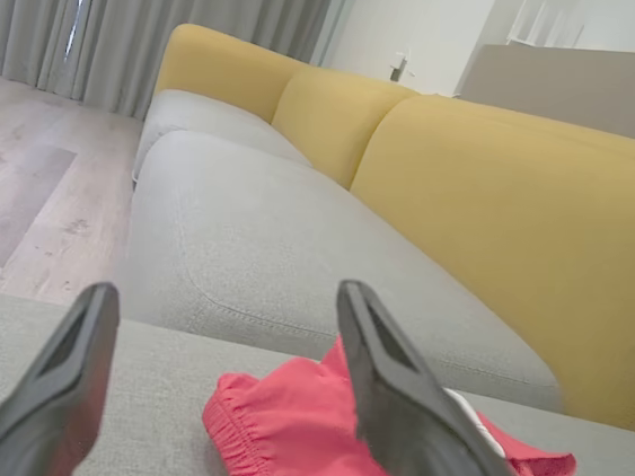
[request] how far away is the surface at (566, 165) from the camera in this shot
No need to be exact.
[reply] 101 cm
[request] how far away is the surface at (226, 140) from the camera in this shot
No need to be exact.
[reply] 156 cm
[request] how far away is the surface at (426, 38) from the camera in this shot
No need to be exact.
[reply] 229 cm
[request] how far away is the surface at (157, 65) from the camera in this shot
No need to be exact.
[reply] 344 cm
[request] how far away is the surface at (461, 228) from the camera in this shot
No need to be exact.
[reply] 118 cm
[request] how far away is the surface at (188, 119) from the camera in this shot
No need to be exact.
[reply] 178 cm
